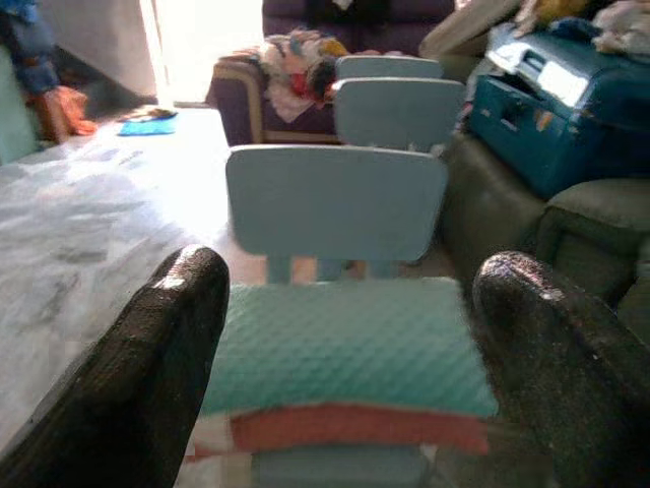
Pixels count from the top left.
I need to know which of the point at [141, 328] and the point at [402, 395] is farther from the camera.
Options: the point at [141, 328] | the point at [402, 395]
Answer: the point at [402, 395]
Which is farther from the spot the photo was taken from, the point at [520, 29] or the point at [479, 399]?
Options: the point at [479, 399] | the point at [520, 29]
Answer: the point at [520, 29]
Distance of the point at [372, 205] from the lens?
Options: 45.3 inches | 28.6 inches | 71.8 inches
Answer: 28.6 inches
